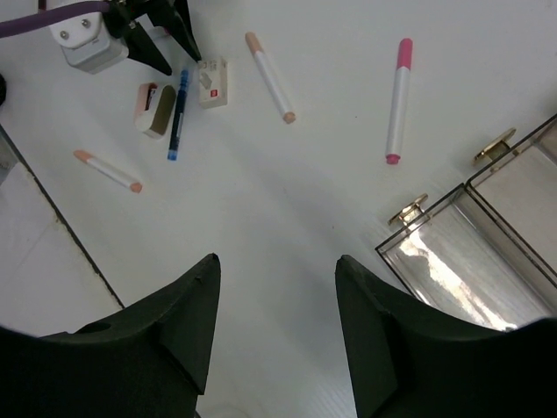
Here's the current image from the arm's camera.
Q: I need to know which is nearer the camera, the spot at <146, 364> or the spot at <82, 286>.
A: the spot at <146, 364>
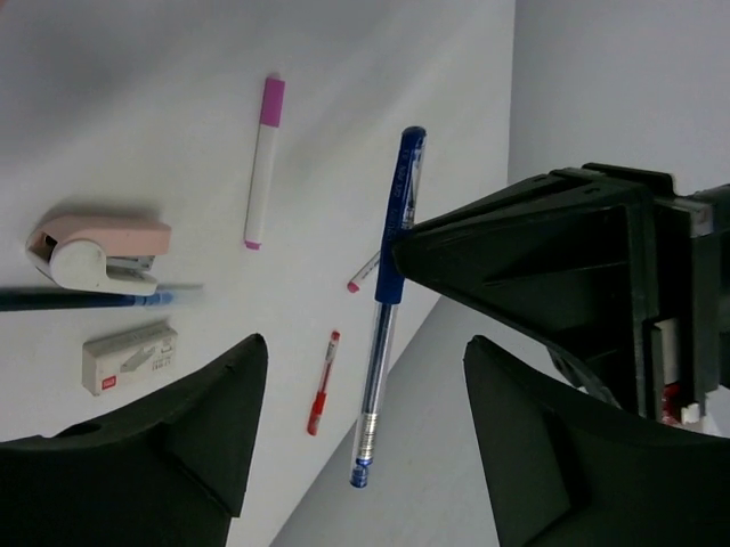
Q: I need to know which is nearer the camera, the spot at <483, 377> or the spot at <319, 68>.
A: the spot at <483, 377>
